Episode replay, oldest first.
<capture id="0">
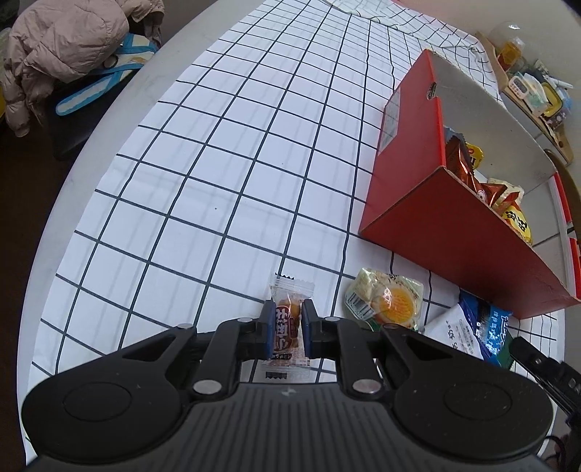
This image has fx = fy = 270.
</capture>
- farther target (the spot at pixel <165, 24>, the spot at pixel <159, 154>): The spot at pixel <165, 24>.
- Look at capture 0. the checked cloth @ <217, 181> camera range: 21.8 cm.
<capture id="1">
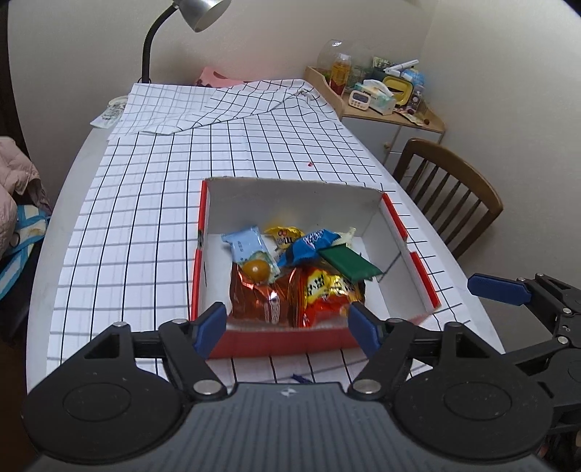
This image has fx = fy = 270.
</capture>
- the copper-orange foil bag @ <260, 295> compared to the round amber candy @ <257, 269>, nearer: The copper-orange foil bag.
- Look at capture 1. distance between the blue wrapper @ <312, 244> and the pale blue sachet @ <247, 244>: 9.7 cm.
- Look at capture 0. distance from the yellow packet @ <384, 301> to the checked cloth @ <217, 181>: 16.2 cm.
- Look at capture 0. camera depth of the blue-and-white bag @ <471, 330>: 18.7 cm.
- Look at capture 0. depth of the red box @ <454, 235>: 17.7 cm.
